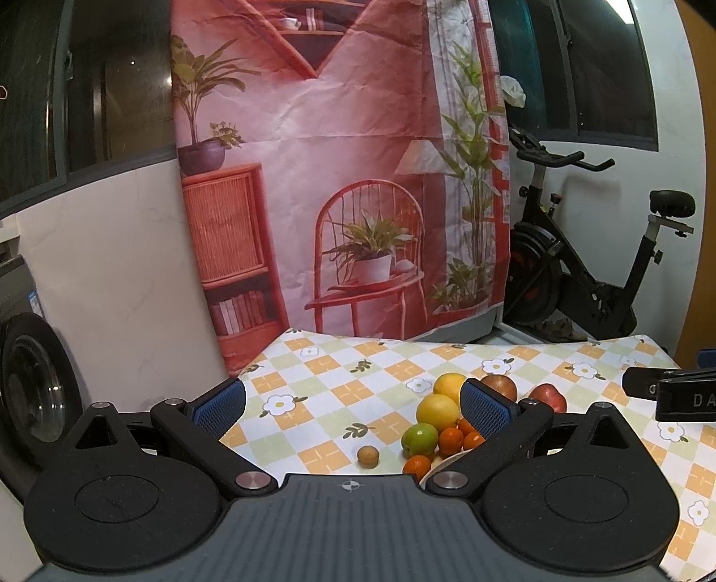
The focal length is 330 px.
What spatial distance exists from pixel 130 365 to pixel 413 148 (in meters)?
1.29

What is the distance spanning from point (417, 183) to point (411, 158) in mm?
90

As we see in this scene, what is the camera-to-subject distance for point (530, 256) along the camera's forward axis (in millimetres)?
1369

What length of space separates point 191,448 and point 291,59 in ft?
3.27

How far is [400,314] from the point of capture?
1.20 metres

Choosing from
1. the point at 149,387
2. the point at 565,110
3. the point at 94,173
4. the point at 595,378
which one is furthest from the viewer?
the point at 565,110

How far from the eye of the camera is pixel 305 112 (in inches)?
32.51

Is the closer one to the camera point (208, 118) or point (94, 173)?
point (208, 118)

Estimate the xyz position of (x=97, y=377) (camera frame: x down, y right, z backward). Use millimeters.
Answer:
(289, -984, -1001)

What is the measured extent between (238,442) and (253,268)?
548 mm

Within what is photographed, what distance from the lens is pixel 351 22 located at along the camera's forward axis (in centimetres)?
76.9

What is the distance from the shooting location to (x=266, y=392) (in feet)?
1.88

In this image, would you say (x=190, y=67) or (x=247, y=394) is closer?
(x=247, y=394)

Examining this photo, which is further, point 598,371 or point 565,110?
point 565,110

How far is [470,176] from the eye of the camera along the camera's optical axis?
117.5 centimetres

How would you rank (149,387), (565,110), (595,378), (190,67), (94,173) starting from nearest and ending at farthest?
(595,378) < (190,67) < (94,173) < (149,387) < (565,110)

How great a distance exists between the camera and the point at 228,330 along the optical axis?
0.91 metres

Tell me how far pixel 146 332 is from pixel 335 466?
984 millimetres

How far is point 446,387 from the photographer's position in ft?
1.55

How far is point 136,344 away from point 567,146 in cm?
209.5

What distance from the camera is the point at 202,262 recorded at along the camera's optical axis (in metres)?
0.82

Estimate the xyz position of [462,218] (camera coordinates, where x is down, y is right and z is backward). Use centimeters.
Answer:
(-32.6, 43.1, -121.9)

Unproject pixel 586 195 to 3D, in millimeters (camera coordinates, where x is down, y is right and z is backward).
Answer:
(-517, 1135, -1262)
